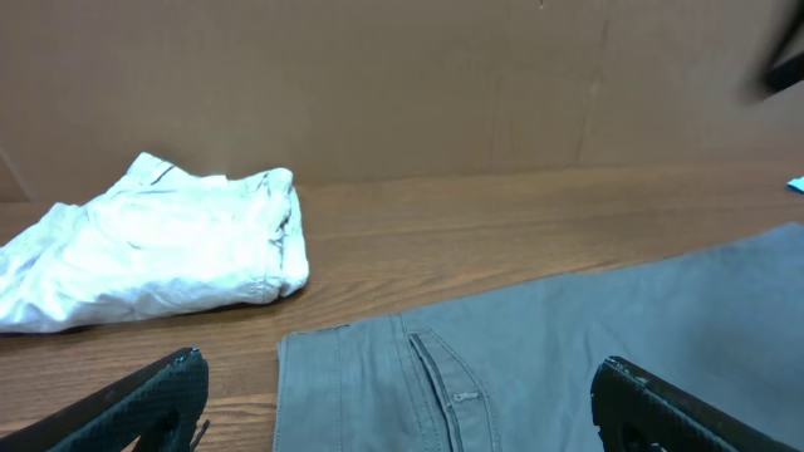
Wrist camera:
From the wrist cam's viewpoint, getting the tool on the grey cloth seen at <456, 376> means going down.
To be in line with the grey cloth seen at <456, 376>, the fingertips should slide 3.4 cm to the right.
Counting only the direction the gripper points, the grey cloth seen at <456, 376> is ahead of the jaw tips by 12.1 cm.
